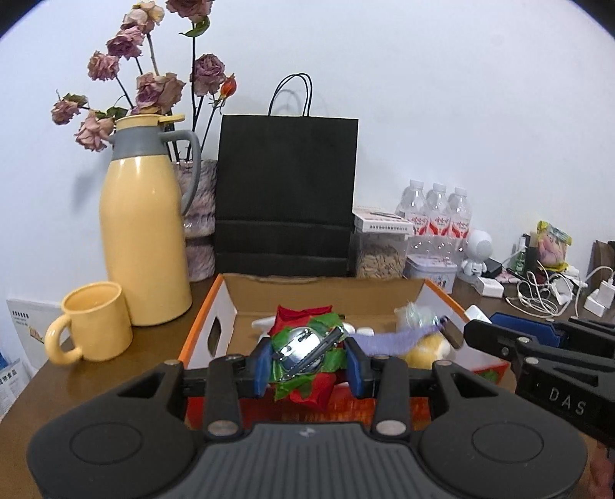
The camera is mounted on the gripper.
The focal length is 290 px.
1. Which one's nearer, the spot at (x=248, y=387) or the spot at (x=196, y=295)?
the spot at (x=248, y=387)
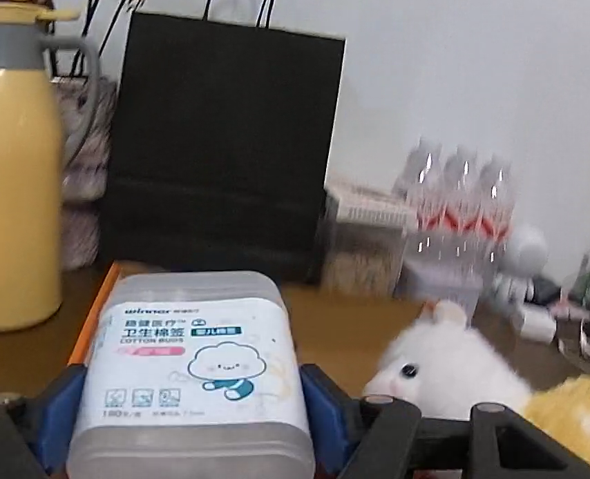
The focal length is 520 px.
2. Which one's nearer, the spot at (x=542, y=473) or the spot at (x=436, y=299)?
the spot at (x=542, y=473)
